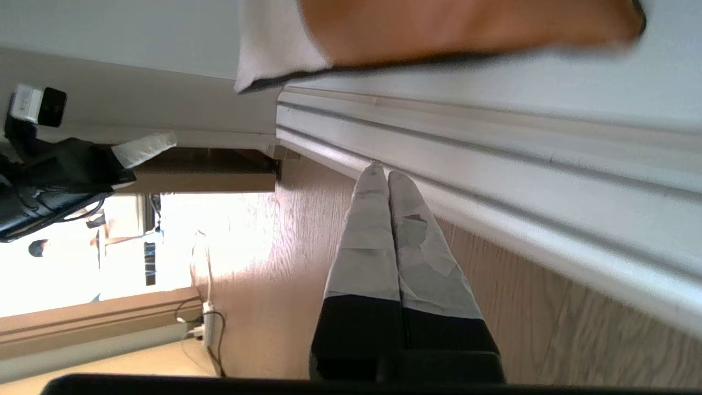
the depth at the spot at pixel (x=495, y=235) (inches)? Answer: 10.8 inches, roughly.
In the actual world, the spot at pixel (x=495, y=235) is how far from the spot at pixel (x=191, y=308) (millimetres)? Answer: Best guess: 1515 millimetres.
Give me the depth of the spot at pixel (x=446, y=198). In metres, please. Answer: The depth is 0.310 metres.
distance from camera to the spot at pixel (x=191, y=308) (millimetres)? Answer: Around 1492 millimetres.
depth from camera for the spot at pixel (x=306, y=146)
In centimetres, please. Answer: 51.8 centimetres from the camera.
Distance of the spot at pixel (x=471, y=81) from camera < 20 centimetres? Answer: Nope
